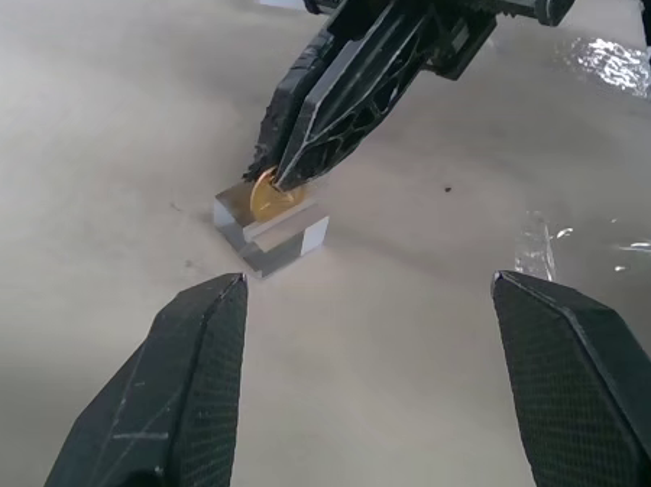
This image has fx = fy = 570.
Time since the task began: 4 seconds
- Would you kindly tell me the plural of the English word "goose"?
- Geese.
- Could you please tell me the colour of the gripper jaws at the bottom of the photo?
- Black.
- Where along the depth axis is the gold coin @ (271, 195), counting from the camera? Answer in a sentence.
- The gold coin @ (271, 195) sits about 19.3 cm away.
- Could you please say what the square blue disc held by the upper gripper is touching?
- The disc is round and gold, not square and blue; it's touching the clear block.
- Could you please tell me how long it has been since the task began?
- 4 seconds.
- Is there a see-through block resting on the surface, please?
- Yes, a see-through block is resting on the surface.
